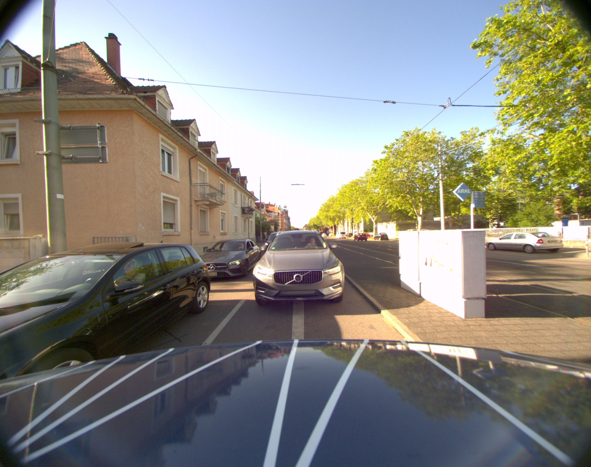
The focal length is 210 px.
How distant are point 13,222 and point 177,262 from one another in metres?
12.4

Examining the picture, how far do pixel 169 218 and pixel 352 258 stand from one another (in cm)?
1092

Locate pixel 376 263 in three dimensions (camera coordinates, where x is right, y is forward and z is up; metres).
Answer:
(3.90, 10.20, -1.33)

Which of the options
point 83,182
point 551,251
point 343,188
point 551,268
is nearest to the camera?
point 551,268

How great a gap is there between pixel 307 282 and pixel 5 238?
14116 millimetres

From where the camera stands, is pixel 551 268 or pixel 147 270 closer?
pixel 147 270

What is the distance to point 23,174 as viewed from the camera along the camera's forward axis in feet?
30.2

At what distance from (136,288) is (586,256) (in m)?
20.0

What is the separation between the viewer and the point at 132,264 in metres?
2.77

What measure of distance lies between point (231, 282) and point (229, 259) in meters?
0.83

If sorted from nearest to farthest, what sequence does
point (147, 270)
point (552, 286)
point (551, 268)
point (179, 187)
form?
point (147, 270), point (552, 286), point (551, 268), point (179, 187)

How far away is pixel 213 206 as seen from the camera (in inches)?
663

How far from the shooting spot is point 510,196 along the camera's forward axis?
4146 centimetres

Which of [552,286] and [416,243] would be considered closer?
[416,243]

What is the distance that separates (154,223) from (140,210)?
104 centimetres

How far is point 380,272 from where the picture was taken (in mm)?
7809

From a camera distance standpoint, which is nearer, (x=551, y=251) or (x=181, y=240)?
(x=181, y=240)

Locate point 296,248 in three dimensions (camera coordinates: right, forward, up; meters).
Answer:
(0.01, 7.29, -0.44)

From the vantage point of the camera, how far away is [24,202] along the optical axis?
923 centimetres

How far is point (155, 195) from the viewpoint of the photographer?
10.6 metres

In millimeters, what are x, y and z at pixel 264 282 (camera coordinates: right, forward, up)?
(-610, 3944, -880)

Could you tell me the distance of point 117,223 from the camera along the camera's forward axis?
925 centimetres

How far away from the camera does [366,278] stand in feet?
22.9
